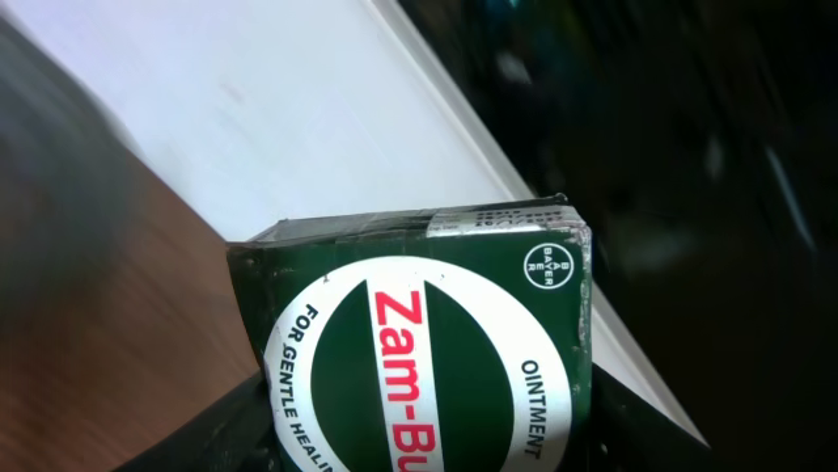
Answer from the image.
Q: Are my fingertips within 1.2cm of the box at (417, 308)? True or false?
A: False
